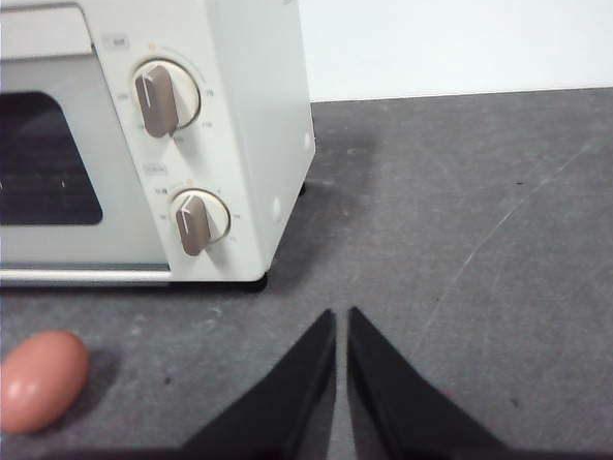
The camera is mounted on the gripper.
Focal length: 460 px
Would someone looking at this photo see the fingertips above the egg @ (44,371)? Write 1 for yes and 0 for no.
1.
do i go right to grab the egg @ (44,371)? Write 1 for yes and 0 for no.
0
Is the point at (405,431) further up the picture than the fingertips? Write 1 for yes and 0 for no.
0.
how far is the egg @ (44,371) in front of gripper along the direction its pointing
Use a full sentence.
The along-axis distance from the fingertips to the egg @ (44,371) works out to 9.4 cm.
